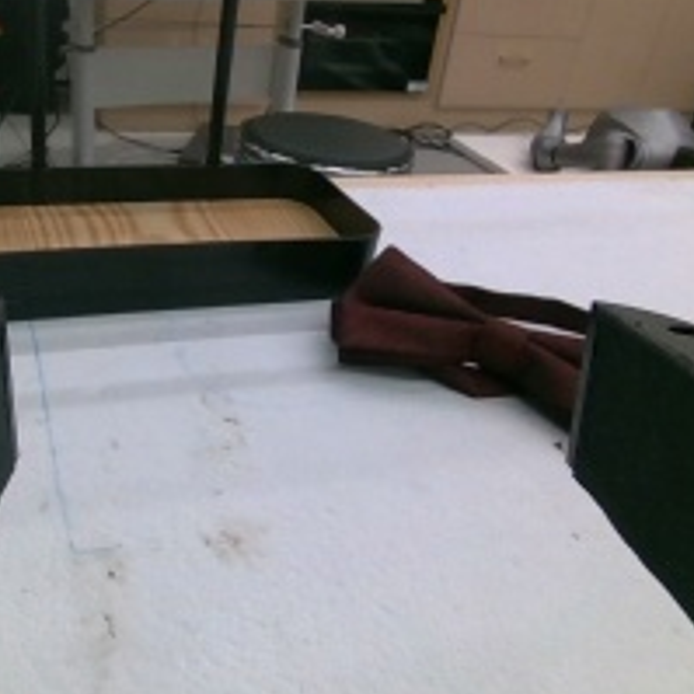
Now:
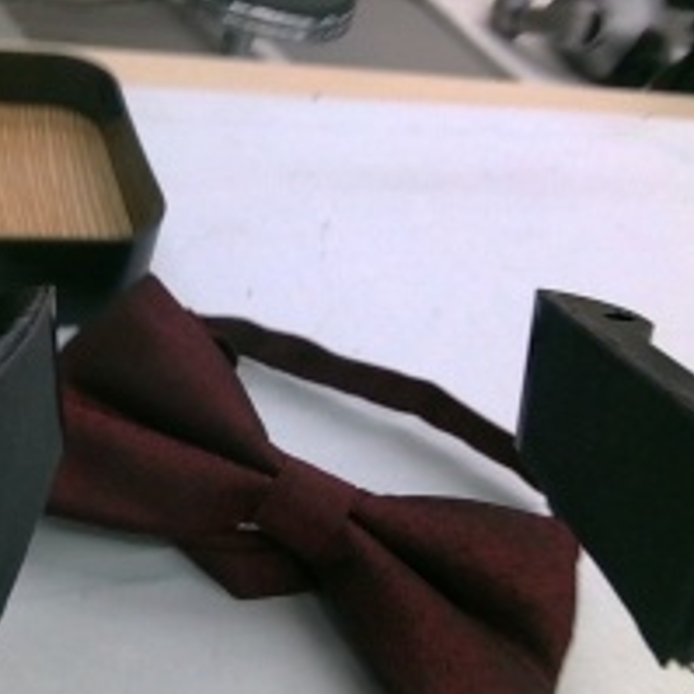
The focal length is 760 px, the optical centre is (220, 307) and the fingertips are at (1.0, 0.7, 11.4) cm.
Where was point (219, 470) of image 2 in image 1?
[455, 324]
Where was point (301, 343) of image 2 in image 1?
[472, 289]
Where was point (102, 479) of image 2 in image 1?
[391, 333]
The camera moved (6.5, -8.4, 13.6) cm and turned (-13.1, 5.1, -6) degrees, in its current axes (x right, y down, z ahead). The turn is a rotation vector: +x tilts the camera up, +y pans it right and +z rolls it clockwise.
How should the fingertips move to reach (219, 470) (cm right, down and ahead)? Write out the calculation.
In image 1: (455, 324)
Lens distortion: small
Without the rotation = (455, 324) rotated by (13.1, -5.1, 6) degrees = (392, 171)
Shift in y = 171 - 470 = -299 px
Pixels from centre = 171 - 307 = -136 px
Depth = (focal length * move down - pixels from centre * move ahead) / shift = (760 * (-8.4) - (-136) * 13.6) / (-299) = (-6384 - (-1849.6)) / (-299) = -4534.4 / (-299) = 15.2 cm
Right of the camera = (x - centre x) * depth / focal length = (219 - 220) * 15.2 / 760 = 0.0 cm
Down from the camera = (y - centre y) * depth / focal length = (470 - 307) * 15.2 / 760 = 3.3 cm
From the fingertips = (right, down, depth) - fingertips = (0.0, 3.3, 15.2) - (1.0, 0.7, 11.4) = (-1.0, 2.6, 3.8) cm
Is that point where the fingertips would close? no
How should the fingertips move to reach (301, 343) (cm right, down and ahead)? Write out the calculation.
In image 1: (472, 289)
Lens distortion: small
Without the rotation = (472, 289) rotated by (13.1, -5.1, 6) degrees = (414, 138)
Shift in y = 138 - 343 = -205 px
Pixels from centre = 138 - 307 = -169 px
Depth = (focal length * move down - pixels from centre * move ahead) / shift = (760 * (-8.4) - (-169) * 13.6) / (-205) = (-6384 - (-2298.4)) / (-205) = -4085.6 / (-205) = 19.9 cm
Right of the camera = (x - centre x) * depth / focal length = (301 - 220) * 19.9 / 760 = 2.1 cm
Down from the camera = (y - centre y) * depth / focal length = (343 - 307) * 19.9 / 760 = 0.9 cm
From the fingertips = (right, down, depth) - fingertips = (2.1, 0.9, 19.9) - (1.0, 0.7, 11.4) = (1.1, 0.2, 8.5) cm
Is that point where the fingertips would close? no
